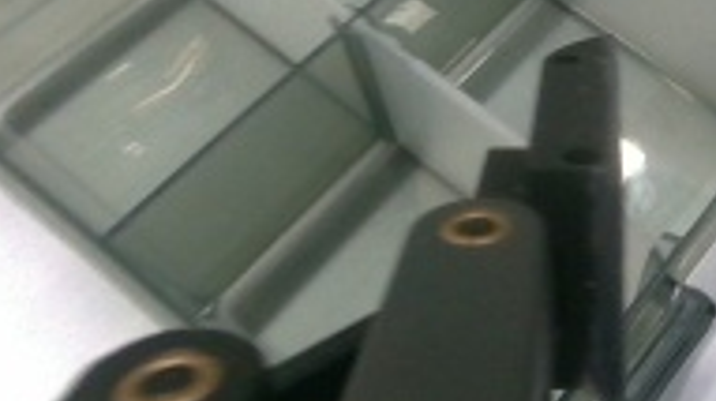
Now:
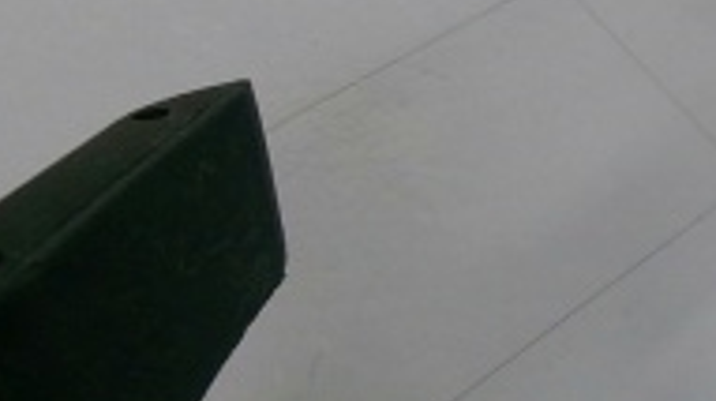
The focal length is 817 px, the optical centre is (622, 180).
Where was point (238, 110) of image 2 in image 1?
on the gripper
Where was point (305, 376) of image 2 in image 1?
out of view
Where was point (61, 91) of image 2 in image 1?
out of view
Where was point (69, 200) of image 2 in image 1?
on the gripper
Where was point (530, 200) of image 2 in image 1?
out of view
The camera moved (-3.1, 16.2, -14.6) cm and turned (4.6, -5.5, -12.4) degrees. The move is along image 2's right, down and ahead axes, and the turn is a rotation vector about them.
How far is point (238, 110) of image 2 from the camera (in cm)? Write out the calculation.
Same point in image 1: it moves with the camera, so can't triangulate
Depth by eye ≈ 8.2 cm
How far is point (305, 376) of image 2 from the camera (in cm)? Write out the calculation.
Same point in image 1: out of view, so can't triangulate
Depth by eye ≈ 19.4 cm
